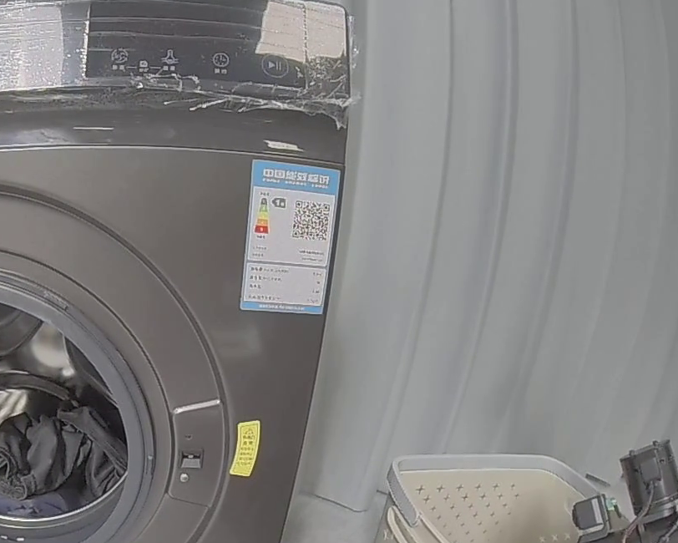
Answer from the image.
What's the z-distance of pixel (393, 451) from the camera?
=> Roughly 108.7 cm from the viewpoint.
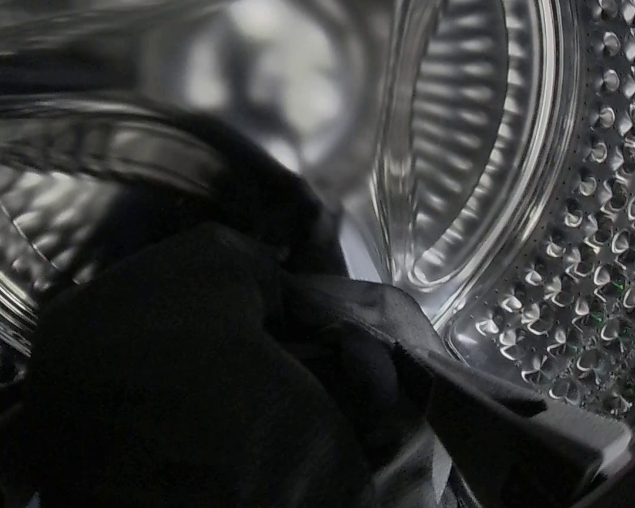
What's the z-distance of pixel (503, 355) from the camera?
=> Roughly 26.0 cm from the viewpoint.
